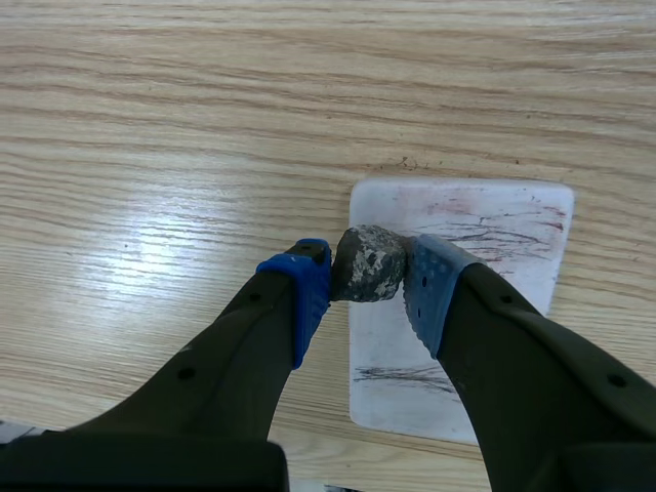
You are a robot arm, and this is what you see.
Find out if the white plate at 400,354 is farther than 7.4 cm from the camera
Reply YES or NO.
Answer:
YES
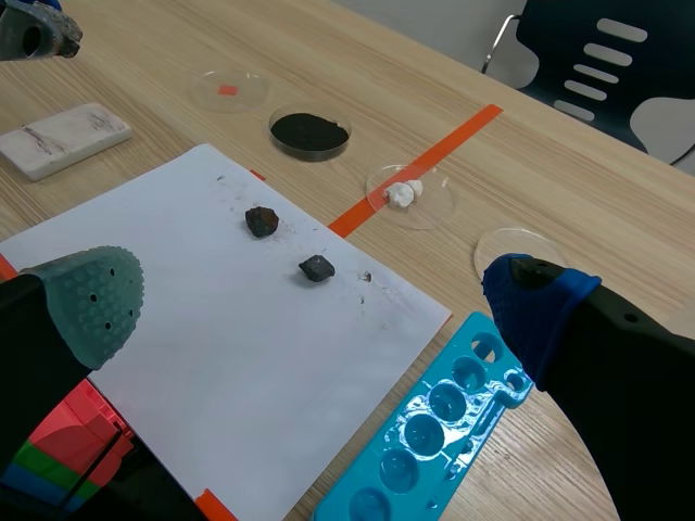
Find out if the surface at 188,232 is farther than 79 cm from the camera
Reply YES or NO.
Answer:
NO
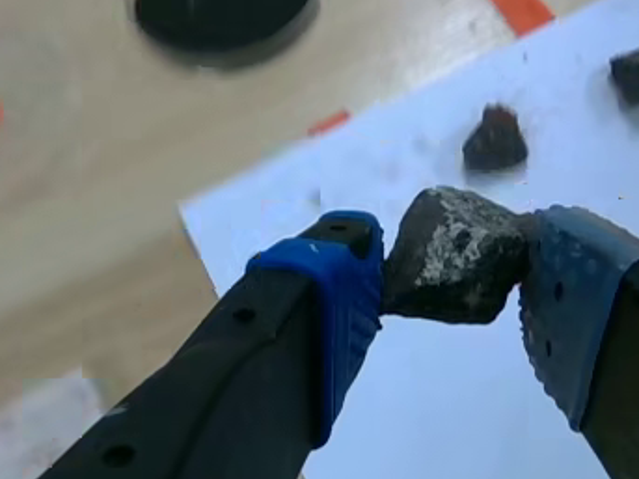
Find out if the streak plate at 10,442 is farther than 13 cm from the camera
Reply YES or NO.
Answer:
YES
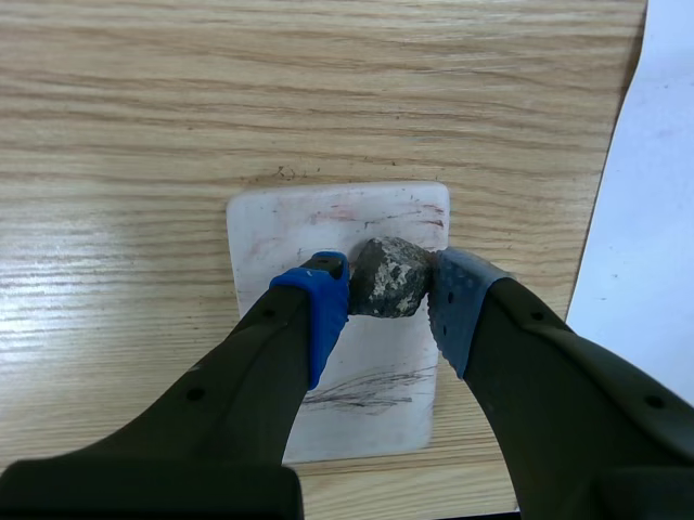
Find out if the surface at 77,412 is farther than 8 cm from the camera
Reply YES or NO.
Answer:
YES
